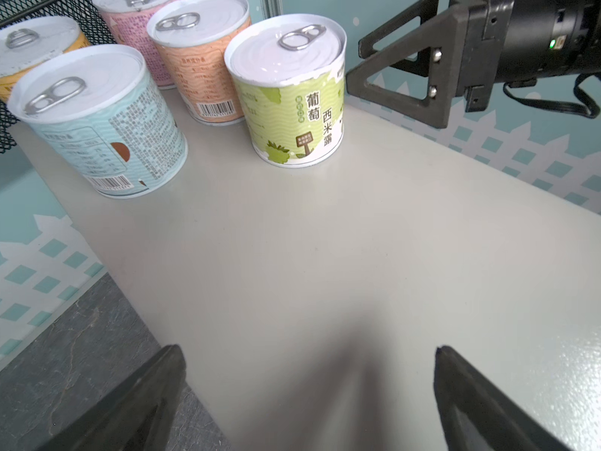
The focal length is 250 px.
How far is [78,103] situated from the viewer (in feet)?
0.461

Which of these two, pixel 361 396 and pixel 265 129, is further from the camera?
pixel 265 129

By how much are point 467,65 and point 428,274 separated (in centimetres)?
13.2

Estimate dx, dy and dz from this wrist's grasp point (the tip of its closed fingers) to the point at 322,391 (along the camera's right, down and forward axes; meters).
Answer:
(0.009, 0.023, 0.022)

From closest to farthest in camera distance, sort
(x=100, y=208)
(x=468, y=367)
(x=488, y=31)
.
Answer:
(x=468, y=367) → (x=488, y=31) → (x=100, y=208)

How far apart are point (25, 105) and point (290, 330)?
0.187 meters

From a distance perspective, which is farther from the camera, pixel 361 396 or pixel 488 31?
pixel 488 31

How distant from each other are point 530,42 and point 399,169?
0.384 ft

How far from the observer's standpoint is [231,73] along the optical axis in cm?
14.4

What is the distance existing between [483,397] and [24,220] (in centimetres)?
64.5

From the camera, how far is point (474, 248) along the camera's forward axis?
0.143 meters

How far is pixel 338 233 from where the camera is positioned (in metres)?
0.156

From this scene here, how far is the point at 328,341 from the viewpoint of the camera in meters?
0.127

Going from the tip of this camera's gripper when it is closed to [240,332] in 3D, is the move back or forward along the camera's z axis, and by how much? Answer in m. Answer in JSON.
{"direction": "forward", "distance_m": 0.038}

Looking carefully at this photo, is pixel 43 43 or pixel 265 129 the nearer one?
pixel 265 129

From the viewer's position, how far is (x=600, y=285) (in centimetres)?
12.7

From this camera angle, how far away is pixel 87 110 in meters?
0.134

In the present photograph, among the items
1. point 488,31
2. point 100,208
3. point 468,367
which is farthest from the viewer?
point 100,208

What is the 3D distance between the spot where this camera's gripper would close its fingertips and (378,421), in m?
0.047

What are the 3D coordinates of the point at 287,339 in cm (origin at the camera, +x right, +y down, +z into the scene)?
(-0.6, 5.4, 13.0)

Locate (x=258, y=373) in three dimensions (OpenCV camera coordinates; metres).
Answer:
(-0.020, 0.066, 0.124)

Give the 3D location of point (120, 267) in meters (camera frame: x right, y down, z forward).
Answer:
(-0.111, 0.024, 0.159)

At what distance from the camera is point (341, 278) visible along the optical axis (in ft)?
0.466

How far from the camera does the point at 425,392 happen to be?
0.113 metres

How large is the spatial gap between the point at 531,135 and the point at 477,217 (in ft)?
1.564

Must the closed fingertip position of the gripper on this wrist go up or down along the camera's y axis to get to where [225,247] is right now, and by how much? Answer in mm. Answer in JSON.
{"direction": "up", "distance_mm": 35}
